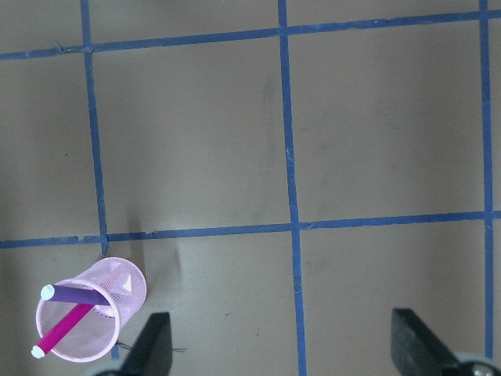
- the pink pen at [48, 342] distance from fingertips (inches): 11.8
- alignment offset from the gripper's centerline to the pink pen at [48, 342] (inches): 8.3 to the left / 4.4 down
